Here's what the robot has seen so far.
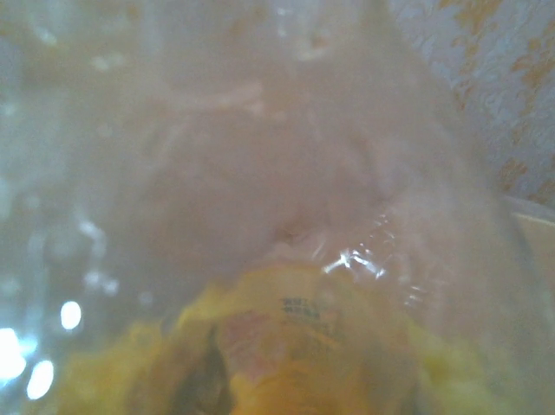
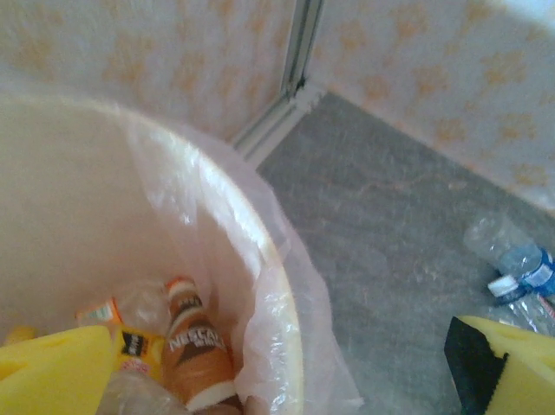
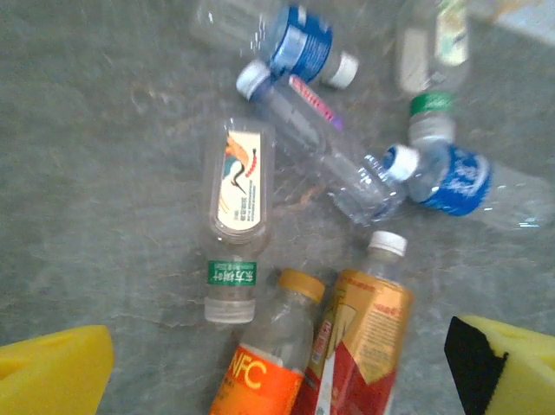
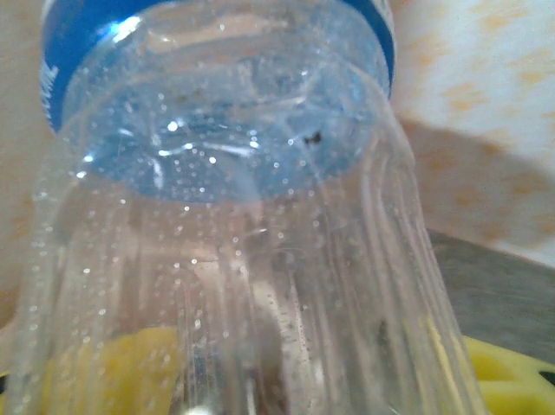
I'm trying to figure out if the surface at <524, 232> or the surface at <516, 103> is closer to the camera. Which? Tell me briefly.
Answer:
The surface at <516, 103> is closer to the camera.
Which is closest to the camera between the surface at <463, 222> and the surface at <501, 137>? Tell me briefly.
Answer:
the surface at <501, 137>
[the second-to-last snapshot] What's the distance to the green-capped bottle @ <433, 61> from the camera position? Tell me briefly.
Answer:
Maybe 324 mm.
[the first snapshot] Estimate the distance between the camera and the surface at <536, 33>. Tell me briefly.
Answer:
Somewhere near 227 mm.
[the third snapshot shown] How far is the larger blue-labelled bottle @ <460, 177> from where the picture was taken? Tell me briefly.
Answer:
The depth is 300 mm.
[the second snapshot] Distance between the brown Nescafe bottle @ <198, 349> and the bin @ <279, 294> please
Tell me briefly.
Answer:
About 116 mm.
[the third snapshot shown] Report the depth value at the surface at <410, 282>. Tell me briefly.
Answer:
Approximately 344 mm.
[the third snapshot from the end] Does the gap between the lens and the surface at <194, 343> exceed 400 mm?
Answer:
No
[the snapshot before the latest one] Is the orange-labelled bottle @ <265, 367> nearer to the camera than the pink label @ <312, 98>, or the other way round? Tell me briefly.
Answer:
Closer: the orange-labelled bottle
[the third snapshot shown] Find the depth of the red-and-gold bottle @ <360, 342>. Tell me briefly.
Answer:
Looks like 259 mm.
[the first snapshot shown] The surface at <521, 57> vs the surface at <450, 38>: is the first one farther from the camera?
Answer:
Yes
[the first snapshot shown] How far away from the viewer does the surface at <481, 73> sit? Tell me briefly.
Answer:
Around 229 mm.
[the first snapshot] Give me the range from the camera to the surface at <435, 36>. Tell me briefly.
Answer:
Around 198 mm.
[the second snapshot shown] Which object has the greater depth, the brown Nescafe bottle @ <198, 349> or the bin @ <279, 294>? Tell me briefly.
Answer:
The brown Nescafe bottle sits farther back.
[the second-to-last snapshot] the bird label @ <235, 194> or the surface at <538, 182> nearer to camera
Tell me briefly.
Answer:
The bird label @ <235, 194> is nearer the lens.
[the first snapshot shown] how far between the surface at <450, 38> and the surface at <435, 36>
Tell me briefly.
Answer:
Roughly 11 mm.
